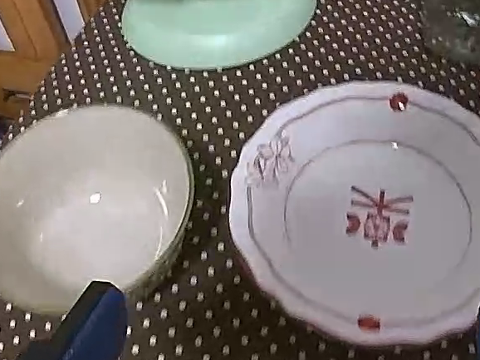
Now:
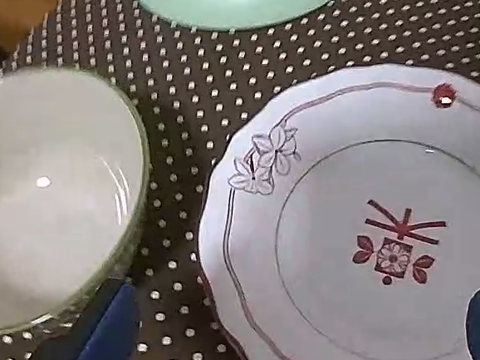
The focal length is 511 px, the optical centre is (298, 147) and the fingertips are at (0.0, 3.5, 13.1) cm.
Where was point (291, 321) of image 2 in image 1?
[308, 278]
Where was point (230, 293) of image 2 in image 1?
[261, 263]
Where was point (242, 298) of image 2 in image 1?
[270, 265]
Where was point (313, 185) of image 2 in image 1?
[307, 180]
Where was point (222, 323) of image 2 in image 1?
[258, 286]
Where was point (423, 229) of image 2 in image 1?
[395, 204]
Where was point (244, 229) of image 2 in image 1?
[262, 215]
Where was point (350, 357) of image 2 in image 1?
[358, 297]
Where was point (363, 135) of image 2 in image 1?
[340, 138]
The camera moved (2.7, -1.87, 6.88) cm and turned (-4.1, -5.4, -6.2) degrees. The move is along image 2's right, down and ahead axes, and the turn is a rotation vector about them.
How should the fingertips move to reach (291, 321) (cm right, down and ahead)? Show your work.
In image 1: (308, 278)
Lens distortion: small
With the camera's turn undone = (308, 278) rotated by (4.1, 5.4, 6.2) degrees = (344, 243)
Shift in y = 243 - 321 = -78 px
Pixels from centre = 243 - 147 = 96 px
Depth = (focal length · move down - pixels from centre · move ahead) / shift = (511 · (-1.87) - 96 · 6.88) / (-78) = (-955.57 - 660.48) / (-78) = -1616.05 / (-78) = 20.7 cm
Right of the camera ≈ -0.3 cm
Down from the camera ≈ 7.4 cm
From the fingertips = (right, down, depth) - fingertips = (-0.3, 7.4, 20.7) - (0.0, 3.5, 13.1) = (-0.3, 3.9, 7.6) cm
Would closing now pinch that exact spot? no
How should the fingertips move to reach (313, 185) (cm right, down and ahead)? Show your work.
In image 1: (307, 180)
Lens distortion: small
With the camera's turn undone = (307, 180) rotated by (4.1, 5.4, 6.2) degrees = (354, 147)
Shift in x = 354 - 313 = 41 px
Pixels from centre = 354 - 298 = 56 px
Depth = (focal length · move right - pixels from centre · move ahead) / shift = (511 · 2.7 - 56 · 6.88) / 41 = (1379.7 - 385.28) / 41 = 994.42 / 41 = 24.3 cm
Right of the camera = (x - centre x) · depth / focal length = (313 - 298) · 24.3 / 511 = 0.7 cm
Down from the camera = (y - centre y) · depth / focal length = (185 - 147) · 24.3 / 511 = 1.8 cm
From the fingertips = (right, down, depth) - fingertips = (0.7, 1.8, 24.3) - (0.0, 3.5, 13.1) = (0.7, -1.7, 11.2) cm
Would closing now pinch that exact spot? no
